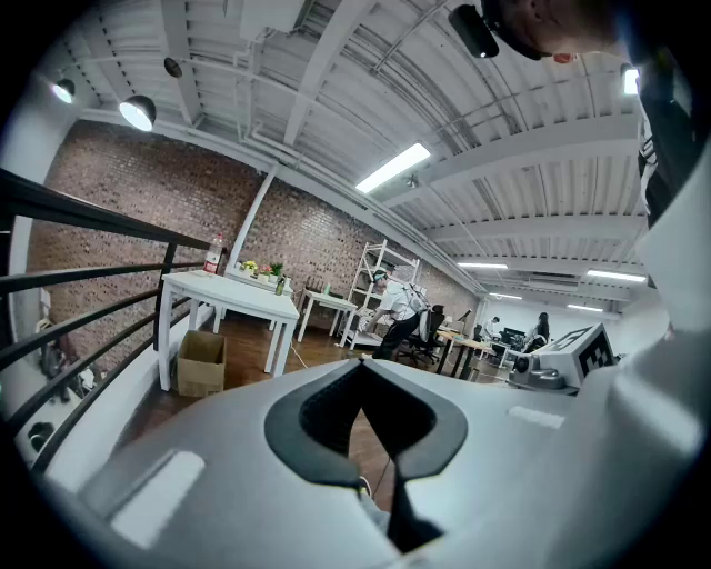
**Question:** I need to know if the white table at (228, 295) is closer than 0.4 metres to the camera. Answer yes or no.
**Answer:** No.

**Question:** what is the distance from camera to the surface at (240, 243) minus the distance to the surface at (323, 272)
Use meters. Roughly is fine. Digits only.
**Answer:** -0.9

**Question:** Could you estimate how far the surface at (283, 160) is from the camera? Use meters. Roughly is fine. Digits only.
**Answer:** 2.1

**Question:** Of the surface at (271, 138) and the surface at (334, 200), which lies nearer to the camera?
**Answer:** surface at (271, 138)

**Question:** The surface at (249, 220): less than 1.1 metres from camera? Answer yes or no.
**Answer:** No.

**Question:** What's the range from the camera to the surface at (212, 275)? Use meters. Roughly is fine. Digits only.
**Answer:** 0.9

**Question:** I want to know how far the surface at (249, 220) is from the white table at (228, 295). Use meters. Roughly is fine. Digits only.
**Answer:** 1.9

